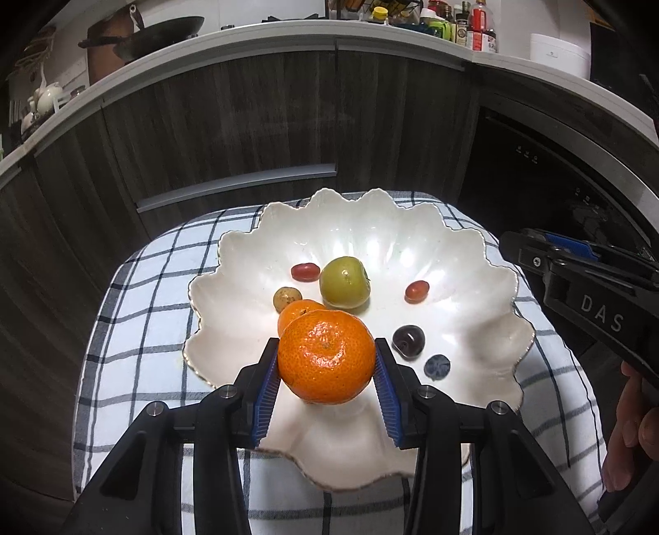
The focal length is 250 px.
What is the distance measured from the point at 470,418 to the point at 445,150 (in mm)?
768

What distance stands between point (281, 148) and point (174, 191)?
312mm

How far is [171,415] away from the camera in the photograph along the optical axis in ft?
0.207

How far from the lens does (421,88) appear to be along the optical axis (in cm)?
47.5

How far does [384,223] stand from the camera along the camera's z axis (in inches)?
11.08

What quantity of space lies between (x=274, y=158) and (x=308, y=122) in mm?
126

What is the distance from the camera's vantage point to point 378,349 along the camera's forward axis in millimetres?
104

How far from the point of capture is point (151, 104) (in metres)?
0.376

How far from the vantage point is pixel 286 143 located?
55.1 centimetres

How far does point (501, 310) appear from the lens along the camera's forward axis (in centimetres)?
18.6

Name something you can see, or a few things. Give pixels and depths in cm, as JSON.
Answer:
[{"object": "dark cherry-like fruit", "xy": [407, 337], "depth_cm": 19.7}, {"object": "green fruit", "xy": [344, 281], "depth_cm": 21.5}, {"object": "mandarin", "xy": [327, 356], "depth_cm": 9.5}, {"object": "bowl", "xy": [473, 264], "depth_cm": 22.8}, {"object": "checked cloth", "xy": [136, 288], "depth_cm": 26.6}, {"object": "small brown fruit", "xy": [286, 298], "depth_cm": 22.9}]

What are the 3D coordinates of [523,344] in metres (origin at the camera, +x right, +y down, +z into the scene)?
(0.152, 0.049, 0.147)

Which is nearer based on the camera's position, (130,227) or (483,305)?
(483,305)

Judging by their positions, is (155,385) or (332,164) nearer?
(155,385)

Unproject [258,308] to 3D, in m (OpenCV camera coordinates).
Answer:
(-0.066, 0.028, 0.237)

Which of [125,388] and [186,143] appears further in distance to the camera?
[186,143]

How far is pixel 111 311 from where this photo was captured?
23.7cm

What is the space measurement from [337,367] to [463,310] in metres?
0.185
